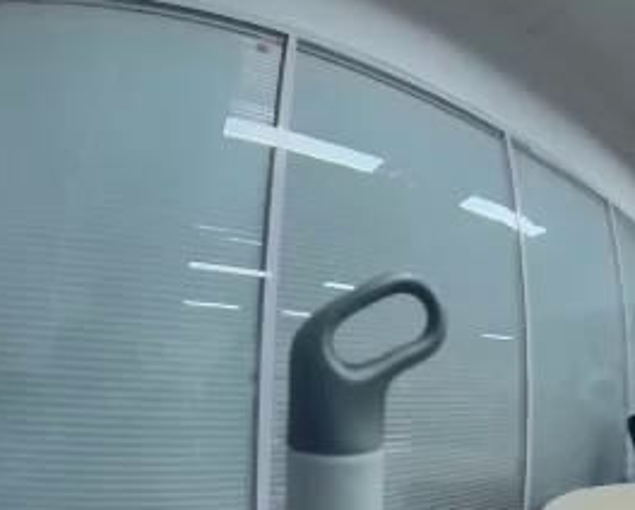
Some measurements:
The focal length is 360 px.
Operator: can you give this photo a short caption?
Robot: a grey loop-handled top in front of a glass partition wall.
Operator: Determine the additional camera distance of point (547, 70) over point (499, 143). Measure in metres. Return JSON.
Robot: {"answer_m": 0.52}
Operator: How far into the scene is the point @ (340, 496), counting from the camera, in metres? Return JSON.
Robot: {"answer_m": 0.07}
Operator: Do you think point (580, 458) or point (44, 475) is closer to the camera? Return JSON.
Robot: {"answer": "point (44, 475)"}
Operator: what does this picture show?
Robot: a bottle-like object with a grey looped top stands in front of a row of glass panels that reflect ceiling lights.
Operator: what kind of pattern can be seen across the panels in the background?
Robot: thin horizontal lines
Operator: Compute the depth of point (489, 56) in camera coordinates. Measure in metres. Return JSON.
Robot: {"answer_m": 1.96}
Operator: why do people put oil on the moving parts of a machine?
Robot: oil cuts down friction so the parts move smoothly and wear out more slowly.
